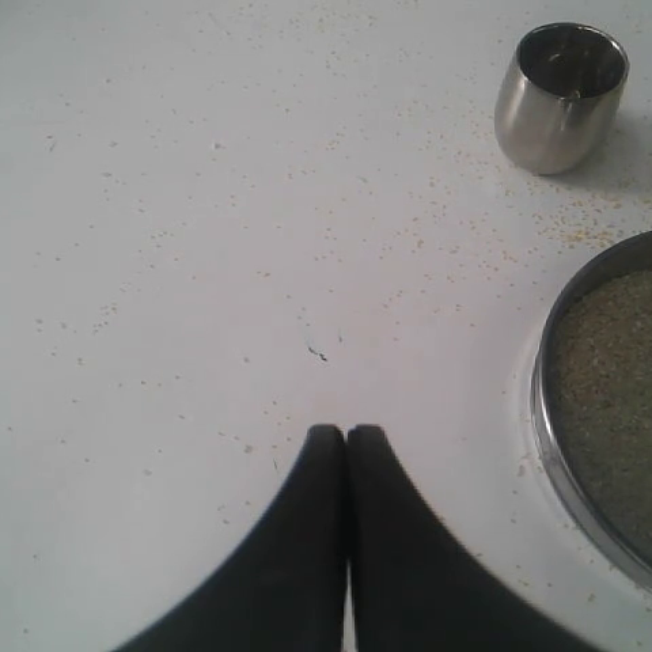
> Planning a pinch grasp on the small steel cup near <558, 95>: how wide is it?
About 0.068 m.
